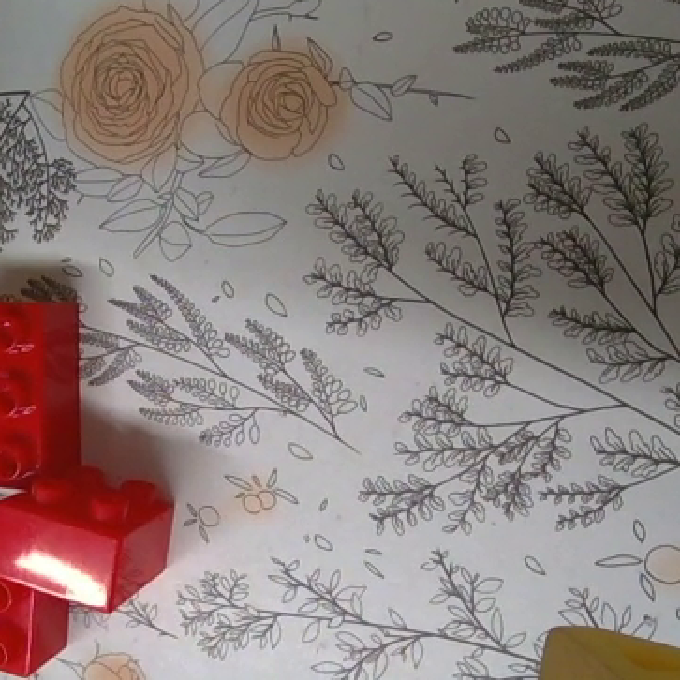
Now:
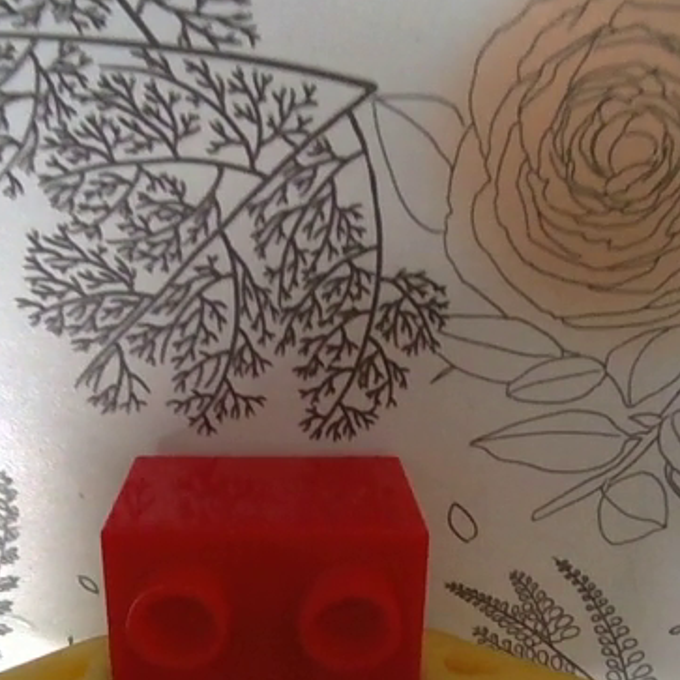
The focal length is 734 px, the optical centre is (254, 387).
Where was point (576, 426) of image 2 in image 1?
[138, 207]
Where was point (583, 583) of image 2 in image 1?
[165, 284]
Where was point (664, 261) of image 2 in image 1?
[149, 125]
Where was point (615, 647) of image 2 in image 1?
[191, 316]
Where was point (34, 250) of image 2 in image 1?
out of view
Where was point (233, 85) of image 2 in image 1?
out of view
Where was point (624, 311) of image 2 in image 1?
[141, 151]
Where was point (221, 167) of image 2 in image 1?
out of view
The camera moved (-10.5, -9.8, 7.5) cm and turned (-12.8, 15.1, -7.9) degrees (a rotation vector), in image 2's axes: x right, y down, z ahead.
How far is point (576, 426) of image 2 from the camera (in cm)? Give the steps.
Same point in image 1: (138, 207)
Lens distortion: small
Without the rotation = (138, 207) rotated by (12.8, -15.1, 7.9) degrees = (-51, -37)
Disparity in x = -51 - 576 = -627 px
Pixels from centre = -51 - 254 = -305 px
Depth = (focal length * move right - pixels from centre * move ahead) / disparity = (734 * (-10.5) - (-305) * 7.5) / (-627) = (-7707 - (-2287.5)) / (-627) = -5419.5 / (-627) = 8.6 cm
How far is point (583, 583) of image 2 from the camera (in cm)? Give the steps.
Same point in image 1: (165, 284)
Lens distortion: small
Without the rotation = (165, 284) rotated by (12.8, -15.1, 7.9) degrees = (-26, 66)
Disparity in x = -26 - 583 = -609 px
Pixels from centre = -26 - 254 = -280 px
Depth = (focal length * move right - pixels from centre * move ahead) / disparity = (734 * (-10.5) - (-280) * 7.5) / (-609) = (-7707 - (-2100)) / (-609) = -5607 / (-609) = 9.2 cm
